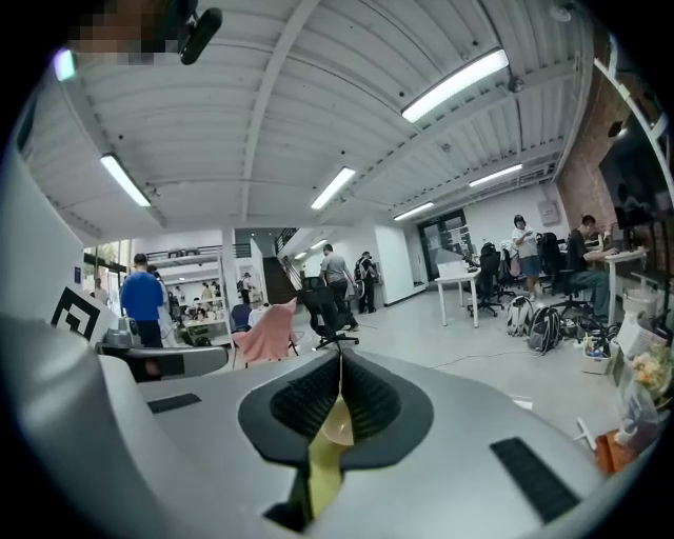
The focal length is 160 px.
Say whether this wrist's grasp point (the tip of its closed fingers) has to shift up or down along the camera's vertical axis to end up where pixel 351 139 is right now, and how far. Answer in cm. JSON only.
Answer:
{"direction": "up", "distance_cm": 201.6}

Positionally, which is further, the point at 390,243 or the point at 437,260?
the point at 390,243

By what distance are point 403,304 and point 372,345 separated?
2494 mm

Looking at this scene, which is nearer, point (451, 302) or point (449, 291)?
point (451, 302)

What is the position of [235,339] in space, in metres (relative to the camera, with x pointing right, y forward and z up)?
(-1.210, 1.528, -0.747)

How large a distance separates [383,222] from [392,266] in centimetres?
142.7

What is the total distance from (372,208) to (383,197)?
0.673m

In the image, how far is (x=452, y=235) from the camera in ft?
14.950

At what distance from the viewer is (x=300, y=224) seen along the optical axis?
4.293 metres

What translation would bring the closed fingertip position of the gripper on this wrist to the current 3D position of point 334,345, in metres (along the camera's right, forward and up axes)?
(-0.120, 2.231, -1.067)

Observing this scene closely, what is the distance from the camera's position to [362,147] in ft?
6.993

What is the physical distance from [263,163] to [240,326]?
307.6 centimetres

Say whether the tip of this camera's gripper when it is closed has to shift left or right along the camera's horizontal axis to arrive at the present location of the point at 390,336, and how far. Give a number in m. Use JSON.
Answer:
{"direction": "right", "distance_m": 0.766}

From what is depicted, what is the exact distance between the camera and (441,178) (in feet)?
10.306

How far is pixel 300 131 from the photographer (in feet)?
5.381

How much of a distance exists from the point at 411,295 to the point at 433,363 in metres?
3.891

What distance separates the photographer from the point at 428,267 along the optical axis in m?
5.308

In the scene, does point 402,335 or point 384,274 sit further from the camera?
point 384,274

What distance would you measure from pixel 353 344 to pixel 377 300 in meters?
2.529

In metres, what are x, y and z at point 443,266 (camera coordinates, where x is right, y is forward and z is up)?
(1.525, 2.170, 0.099)

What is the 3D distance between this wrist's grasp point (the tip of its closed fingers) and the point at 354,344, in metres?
2.435

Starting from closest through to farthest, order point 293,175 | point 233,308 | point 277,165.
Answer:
point 277,165 → point 293,175 → point 233,308

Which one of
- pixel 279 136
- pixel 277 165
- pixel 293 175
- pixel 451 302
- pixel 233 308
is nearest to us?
pixel 279 136

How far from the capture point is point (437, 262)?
7.289 feet

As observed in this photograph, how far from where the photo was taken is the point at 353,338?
2332 millimetres

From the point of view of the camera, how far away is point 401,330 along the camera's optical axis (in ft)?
8.357

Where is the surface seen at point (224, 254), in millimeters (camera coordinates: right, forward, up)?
(-2765, 3239, 451)
